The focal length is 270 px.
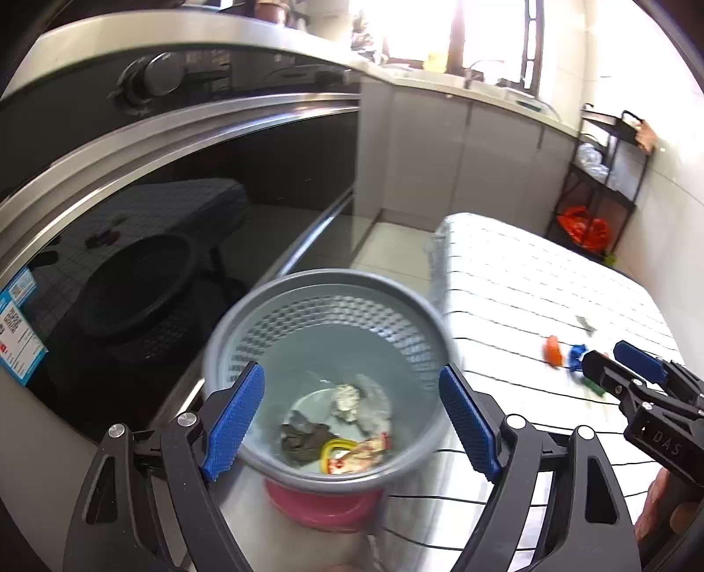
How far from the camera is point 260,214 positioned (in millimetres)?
403

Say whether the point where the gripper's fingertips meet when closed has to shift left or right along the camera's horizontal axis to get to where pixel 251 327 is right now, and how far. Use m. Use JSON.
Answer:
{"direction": "left", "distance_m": 0.126}

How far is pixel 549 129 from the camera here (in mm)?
806

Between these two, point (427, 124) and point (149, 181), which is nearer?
point (149, 181)

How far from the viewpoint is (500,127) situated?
2.986ft

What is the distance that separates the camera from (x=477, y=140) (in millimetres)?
994

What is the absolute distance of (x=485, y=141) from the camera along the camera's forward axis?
0.98 metres

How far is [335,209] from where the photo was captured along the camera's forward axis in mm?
734

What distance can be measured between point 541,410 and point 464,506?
147 mm

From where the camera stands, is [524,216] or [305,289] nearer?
[305,289]

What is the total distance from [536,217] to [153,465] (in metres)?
1.51

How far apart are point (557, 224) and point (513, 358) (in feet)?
3.61

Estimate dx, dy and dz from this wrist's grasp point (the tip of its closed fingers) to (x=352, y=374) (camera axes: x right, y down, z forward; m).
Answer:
(0.001, 0.102, 0.324)

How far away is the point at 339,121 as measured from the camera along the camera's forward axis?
1.872 ft

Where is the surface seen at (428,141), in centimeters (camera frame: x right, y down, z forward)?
(35.7, -72.1, 108.2)

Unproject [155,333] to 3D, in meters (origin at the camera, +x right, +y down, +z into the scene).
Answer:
(-0.230, 0.045, 0.252)

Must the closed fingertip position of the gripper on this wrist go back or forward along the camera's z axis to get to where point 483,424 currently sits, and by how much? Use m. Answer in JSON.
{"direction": "back", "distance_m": 0.060}

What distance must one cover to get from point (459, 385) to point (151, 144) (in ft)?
1.00

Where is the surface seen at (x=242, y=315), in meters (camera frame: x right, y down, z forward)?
(-0.131, 0.024, 0.303)

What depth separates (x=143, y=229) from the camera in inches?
8.09

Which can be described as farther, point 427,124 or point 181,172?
point 427,124

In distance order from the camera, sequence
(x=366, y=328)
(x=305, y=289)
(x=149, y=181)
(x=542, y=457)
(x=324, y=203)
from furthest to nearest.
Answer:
(x=324, y=203), (x=366, y=328), (x=305, y=289), (x=149, y=181), (x=542, y=457)

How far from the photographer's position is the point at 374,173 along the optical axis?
104.5cm

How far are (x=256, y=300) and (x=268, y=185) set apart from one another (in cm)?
20.2

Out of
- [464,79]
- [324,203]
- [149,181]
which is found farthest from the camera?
[464,79]

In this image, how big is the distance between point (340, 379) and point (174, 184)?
0.40 meters

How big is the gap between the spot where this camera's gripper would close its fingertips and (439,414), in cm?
14.4
